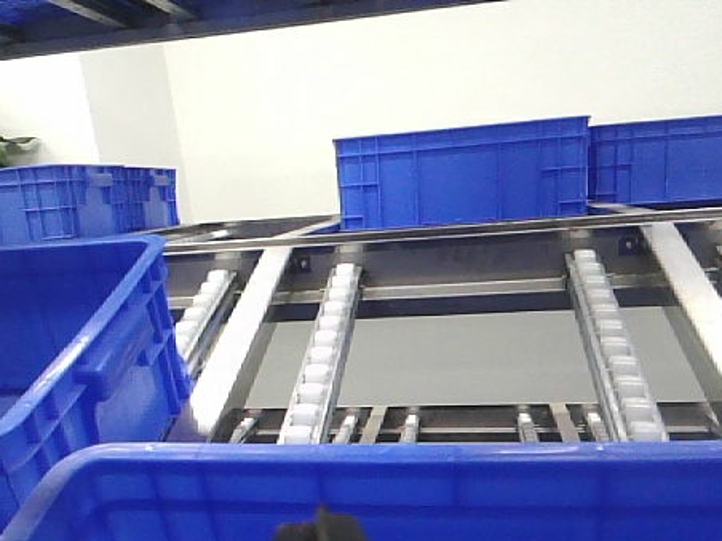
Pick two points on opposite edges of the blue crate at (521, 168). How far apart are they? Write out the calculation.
Real size ≈ 43.2 cm
Opposite edges: (338, 184), (587, 165)
Apparent size = √((587 - 338)² + (184 - 165)²) = 250 px
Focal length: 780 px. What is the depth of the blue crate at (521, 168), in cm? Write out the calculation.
Distance from the camera = focal length × real size / apparent size = 780 × 43.2 / 250 = 134.8 cm
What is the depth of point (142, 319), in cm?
66.6
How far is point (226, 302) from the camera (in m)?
1.050
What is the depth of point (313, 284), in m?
1.104
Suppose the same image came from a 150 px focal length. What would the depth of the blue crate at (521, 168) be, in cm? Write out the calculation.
Distance from the camera = focal length × real size / apparent size = 150 × 43.2 / 250 = 25.9 cm
